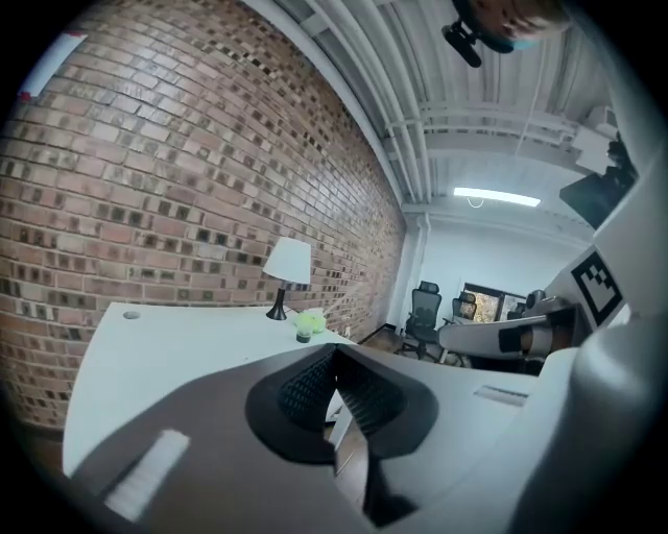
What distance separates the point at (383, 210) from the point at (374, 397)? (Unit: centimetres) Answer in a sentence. From the point at (383, 210) to the point at (374, 397) it is 211.9 centimetres.
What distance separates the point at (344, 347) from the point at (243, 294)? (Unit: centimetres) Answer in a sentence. From the point at (344, 347) to the point at (243, 294) it is 71.8 centimetres.
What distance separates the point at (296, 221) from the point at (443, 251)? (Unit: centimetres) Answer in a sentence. From the point at (296, 221) to the point at (443, 251) it is 309.4 centimetres.
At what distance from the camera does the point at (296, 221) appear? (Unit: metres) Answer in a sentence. In camera coordinates, the point at (296, 221) has a depth of 0.860 metres.
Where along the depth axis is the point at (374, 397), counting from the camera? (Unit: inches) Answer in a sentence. The camera is separated from the point at (374, 397) by 2.6 inches.
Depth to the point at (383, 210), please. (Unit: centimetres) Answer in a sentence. Measured from the camera, the point at (383, 210) is 192.2 centimetres away.
